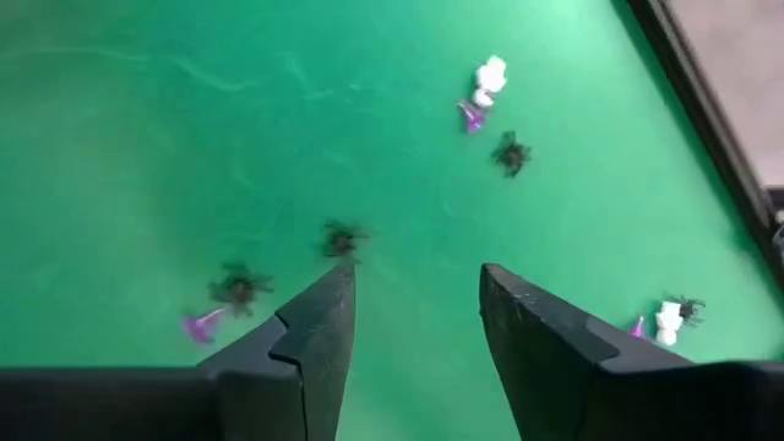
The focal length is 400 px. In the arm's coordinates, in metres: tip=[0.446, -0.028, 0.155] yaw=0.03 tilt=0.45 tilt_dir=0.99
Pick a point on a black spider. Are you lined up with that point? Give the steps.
Black spider: at (512, 153)
Spot straight below the gripper: (343, 246)
Error right in the picture ~ 0.130 m
Error up in the picture ~ 0.067 m
Picture right, in the arm's axes = (cos(yaw), sin(yaw)) = (cos(0.03), sin(0.03)) = (1.000, 0.030)
Picture up, in the arm's axes = (-sin(yaw), cos(yaw)) = (-0.030, 1.000)
Move = error right * picture right + error up * picture up = 0.130 * (1.000, 0.030) + 0.067 * (-0.030, 1.000) = (0.128, 0.071) m
Goal = tip + move = (0.446, -0.028) + (0.128, 0.071) = (0.574, 0.043) m
Distance to move = sqrt(0.128**2 + 0.071**2) = 0.146 m
Lined up (within 0.02 m)? 0.146 >= 0.02, so no
